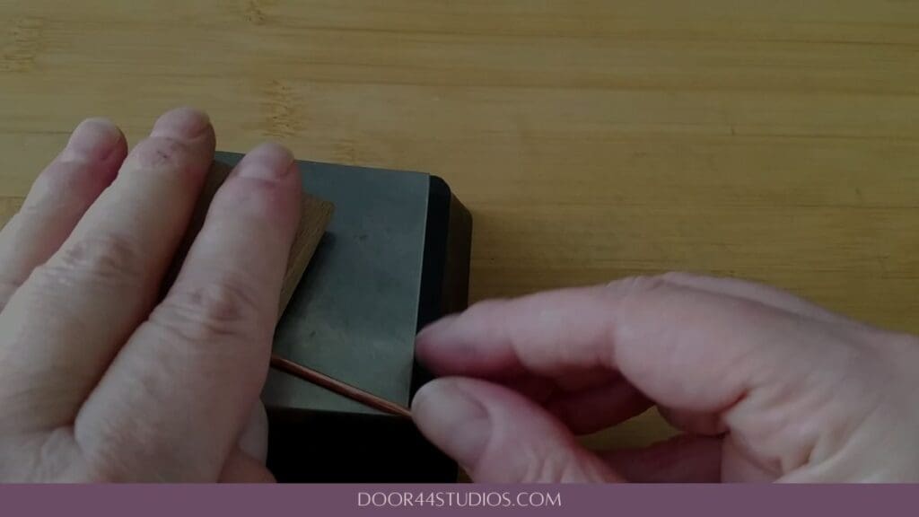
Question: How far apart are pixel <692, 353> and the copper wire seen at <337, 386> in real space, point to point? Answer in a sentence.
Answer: The copper wire seen at <337, 386> lies at a distance from pixel <692, 353> of about 8.7cm.

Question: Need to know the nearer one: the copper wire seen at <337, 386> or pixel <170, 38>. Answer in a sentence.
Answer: Checking the copper wire seen at <337, 386> against pixel <170, 38>, the one with less depth is the copper wire seen at <337, 386>.

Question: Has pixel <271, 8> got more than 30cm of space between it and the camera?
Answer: yep

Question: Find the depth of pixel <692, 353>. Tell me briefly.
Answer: Along the camera's viewing axis, pixel <692, 353> is 28.5cm out.

